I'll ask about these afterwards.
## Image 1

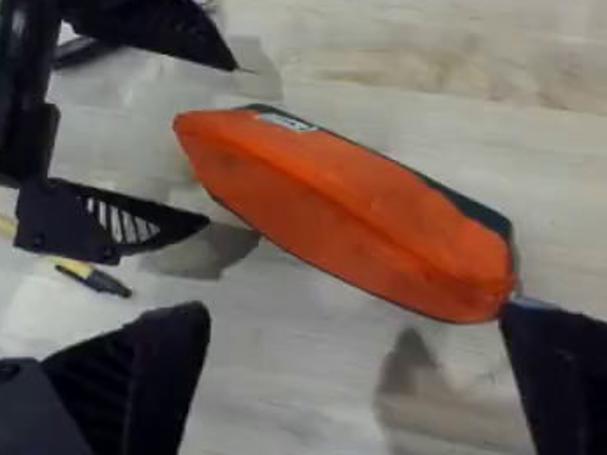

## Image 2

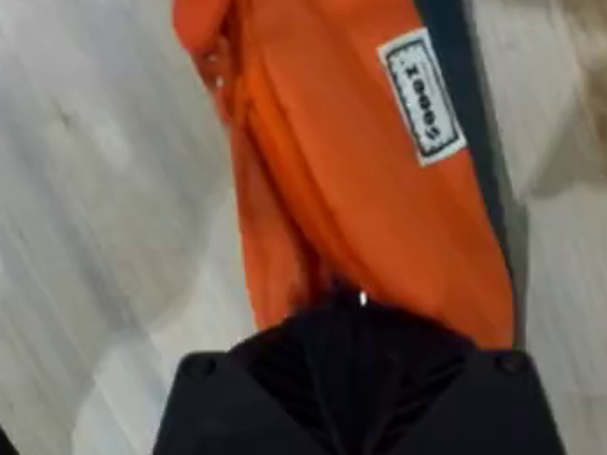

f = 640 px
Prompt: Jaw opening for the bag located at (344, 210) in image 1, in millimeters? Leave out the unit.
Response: 83

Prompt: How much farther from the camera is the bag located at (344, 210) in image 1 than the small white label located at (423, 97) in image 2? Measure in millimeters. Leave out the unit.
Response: 150

